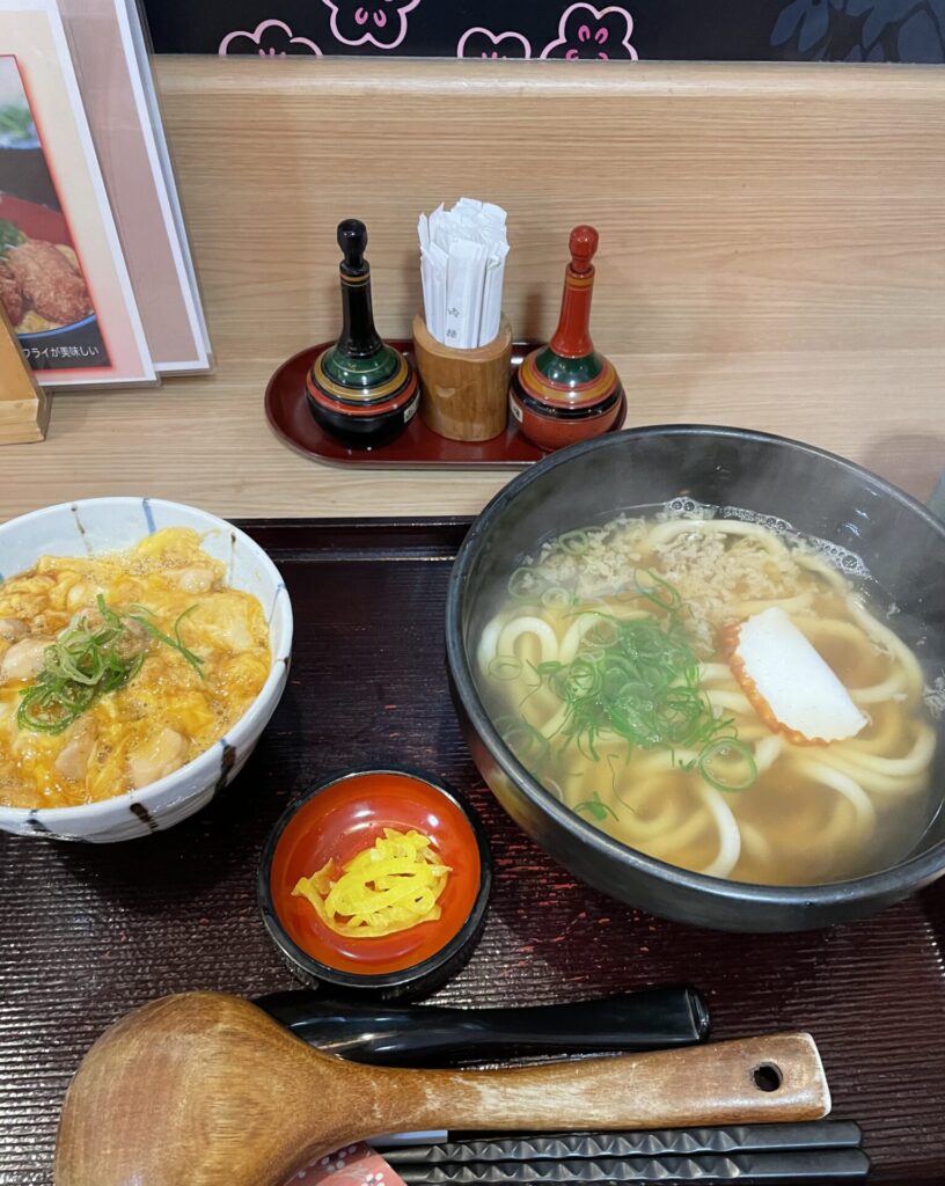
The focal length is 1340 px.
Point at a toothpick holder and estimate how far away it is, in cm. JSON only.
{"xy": [463, 385], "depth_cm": 66.7}
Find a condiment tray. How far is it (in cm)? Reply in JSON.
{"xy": [408, 441], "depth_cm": 69.4}
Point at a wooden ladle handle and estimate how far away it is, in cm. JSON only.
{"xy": [645, 1090], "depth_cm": 46.3}
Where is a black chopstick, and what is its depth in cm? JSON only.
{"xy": [634, 1142], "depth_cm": 46.8}
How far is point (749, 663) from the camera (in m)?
0.57
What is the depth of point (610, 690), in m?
0.56
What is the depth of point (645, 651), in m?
0.58
